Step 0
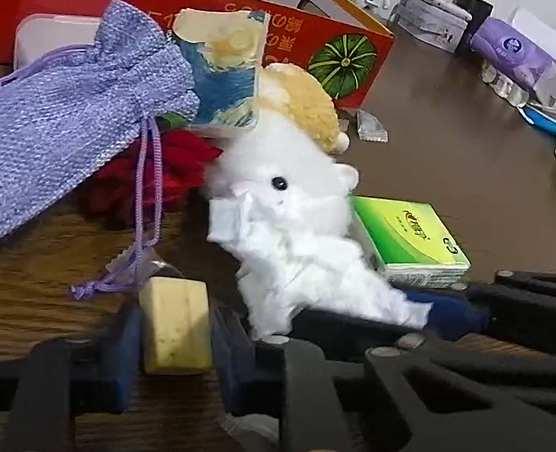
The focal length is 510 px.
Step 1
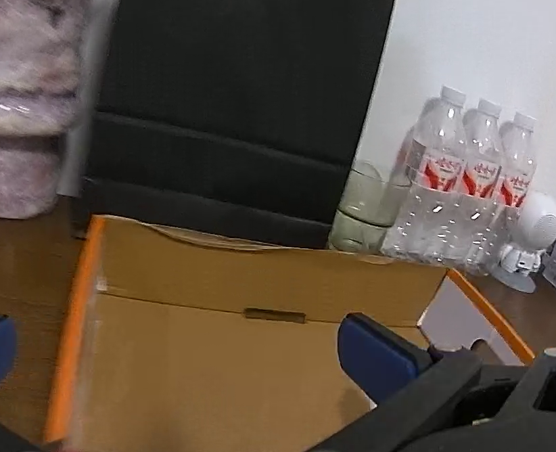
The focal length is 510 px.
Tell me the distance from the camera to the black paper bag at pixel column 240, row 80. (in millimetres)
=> 452
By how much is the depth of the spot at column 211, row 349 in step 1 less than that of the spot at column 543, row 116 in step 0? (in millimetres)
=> 316
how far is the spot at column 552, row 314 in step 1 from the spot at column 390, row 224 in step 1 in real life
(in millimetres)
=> 287
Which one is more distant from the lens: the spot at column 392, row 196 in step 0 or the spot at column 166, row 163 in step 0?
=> spot at column 392, row 196 in step 0
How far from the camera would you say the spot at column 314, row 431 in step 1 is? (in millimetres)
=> 335
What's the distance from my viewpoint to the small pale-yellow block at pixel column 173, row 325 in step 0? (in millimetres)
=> 160
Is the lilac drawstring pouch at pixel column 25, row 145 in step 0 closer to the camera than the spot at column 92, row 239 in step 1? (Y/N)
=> Y.
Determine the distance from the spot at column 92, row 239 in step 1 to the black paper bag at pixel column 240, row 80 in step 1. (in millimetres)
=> 210
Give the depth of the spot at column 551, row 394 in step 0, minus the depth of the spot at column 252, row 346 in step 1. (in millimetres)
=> -293
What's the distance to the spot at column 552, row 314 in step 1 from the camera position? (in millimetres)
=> 632
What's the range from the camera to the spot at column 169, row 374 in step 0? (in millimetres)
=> 159
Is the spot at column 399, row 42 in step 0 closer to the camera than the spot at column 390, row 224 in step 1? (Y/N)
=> N.
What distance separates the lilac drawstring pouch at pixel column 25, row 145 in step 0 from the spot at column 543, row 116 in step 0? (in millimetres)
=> 759
